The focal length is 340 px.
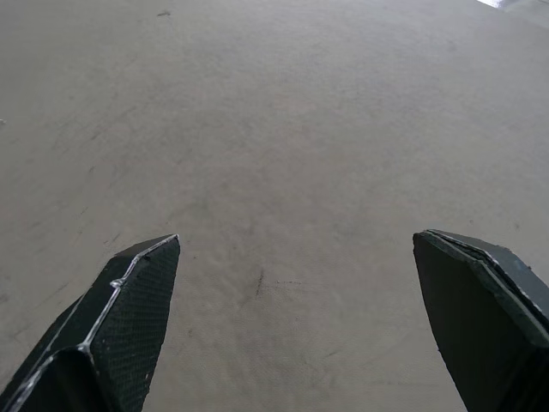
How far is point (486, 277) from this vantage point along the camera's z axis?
0.220 ft

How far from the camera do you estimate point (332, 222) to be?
14.8cm

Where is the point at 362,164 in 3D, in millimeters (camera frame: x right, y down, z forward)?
(46, -21, 167)

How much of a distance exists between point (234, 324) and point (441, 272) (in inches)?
2.87

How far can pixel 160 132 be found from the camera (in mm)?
179

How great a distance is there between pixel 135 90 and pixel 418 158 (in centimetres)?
16.3

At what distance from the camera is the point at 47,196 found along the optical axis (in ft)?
0.502

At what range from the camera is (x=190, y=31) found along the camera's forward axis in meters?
0.232

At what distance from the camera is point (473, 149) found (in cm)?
17.5

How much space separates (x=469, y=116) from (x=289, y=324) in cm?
15.8

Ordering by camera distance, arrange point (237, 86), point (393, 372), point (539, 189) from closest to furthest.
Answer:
1. point (393, 372)
2. point (539, 189)
3. point (237, 86)

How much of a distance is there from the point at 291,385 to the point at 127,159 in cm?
12.7

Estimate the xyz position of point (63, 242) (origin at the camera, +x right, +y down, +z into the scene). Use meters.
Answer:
(-0.086, 0.015, 0.140)

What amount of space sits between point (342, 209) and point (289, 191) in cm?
2.5

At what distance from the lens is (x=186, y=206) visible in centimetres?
15.2

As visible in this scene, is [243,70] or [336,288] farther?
[243,70]

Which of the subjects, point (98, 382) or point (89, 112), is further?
point (89, 112)

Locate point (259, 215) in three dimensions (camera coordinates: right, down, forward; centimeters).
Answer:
(-0.4, 0.4, 15.0)

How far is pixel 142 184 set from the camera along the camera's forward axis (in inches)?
6.28

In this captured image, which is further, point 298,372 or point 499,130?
point 499,130

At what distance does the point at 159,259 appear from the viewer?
0.281 ft

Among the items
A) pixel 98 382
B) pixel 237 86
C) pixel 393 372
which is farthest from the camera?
pixel 237 86

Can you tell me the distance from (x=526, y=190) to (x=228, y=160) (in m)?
0.145
